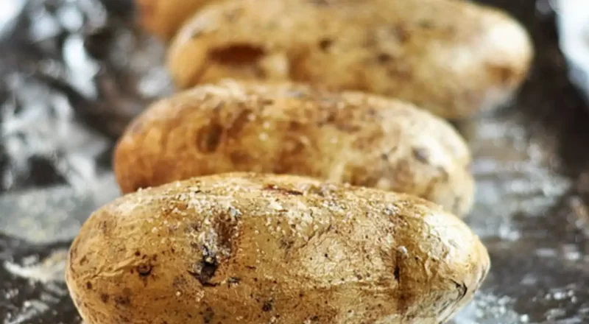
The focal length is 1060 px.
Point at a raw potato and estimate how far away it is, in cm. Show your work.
Location: (297, 139)
Endpoints: (129, 130), (467, 154)
Size in pixels = √((467 - 129)² + (154 - 130)²) = 339 px
True size ≈ 11.8 cm
Depth = focal length · true size / size in pixels = 1060 · 11.8 / 339 = 36.9 cm
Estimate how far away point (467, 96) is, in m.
0.442
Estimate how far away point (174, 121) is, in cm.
37.2
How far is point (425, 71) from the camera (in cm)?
43.0
